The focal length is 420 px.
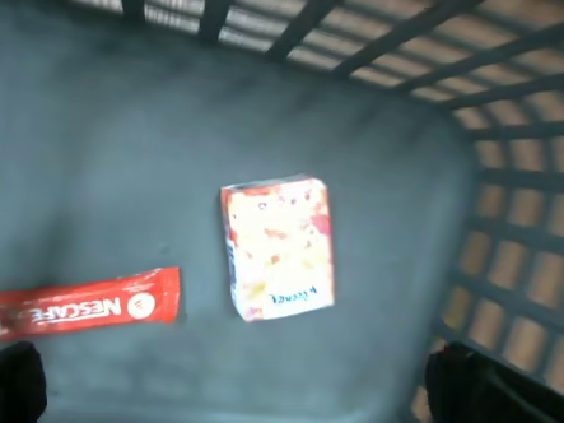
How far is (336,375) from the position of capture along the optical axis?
27.2 centimetres

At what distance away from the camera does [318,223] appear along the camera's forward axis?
23.1 centimetres

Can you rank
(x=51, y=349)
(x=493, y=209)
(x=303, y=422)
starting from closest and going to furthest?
(x=51, y=349), (x=493, y=209), (x=303, y=422)

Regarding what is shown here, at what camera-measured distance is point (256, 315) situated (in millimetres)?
231

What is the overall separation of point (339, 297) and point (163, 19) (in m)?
0.186

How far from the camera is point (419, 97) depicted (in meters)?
0.238

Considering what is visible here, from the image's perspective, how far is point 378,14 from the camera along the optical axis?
159mm

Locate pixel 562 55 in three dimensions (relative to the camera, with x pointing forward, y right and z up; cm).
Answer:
(16.1, 10.2, 5.7)

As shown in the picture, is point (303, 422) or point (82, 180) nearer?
point (82, 180)

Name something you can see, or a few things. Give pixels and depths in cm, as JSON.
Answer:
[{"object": "grey basket", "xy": [546, 179], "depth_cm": 21.7}, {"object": "small orange-and-white box", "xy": [276, 247], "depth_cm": 22.8}]

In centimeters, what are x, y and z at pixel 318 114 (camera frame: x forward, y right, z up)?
(23.8, 2.0, 5.5)

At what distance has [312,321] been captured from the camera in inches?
10.30

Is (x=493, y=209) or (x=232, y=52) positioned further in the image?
(x=493, y=209)

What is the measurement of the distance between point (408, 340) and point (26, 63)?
277mm

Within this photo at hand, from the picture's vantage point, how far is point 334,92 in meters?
0.237

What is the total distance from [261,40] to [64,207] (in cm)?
13.5

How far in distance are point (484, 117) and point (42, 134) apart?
0.770 feet

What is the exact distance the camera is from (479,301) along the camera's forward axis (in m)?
0.247
